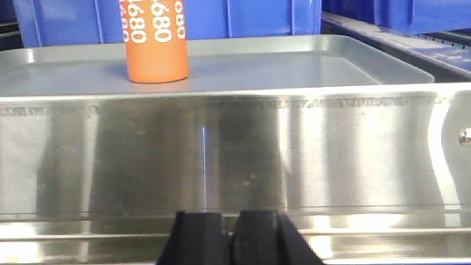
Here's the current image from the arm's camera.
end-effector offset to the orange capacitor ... Left 48 millimeters, up 26 millimeters, forward 209 millimeters
